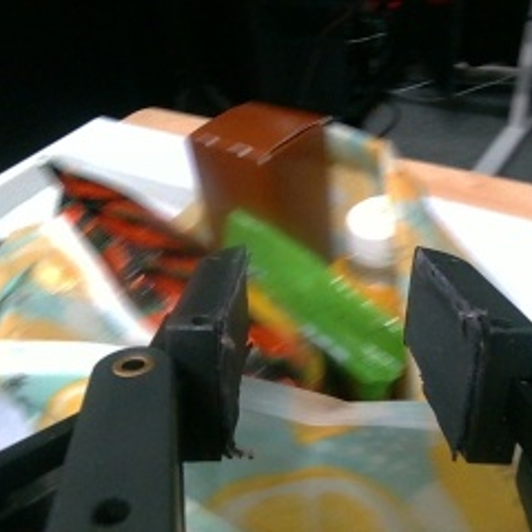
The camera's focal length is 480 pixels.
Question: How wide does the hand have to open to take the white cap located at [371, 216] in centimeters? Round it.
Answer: 2 centimetres

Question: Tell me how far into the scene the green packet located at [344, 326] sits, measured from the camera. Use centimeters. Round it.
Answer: 20 centimetres

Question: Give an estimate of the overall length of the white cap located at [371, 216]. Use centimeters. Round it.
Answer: 3 centimetres

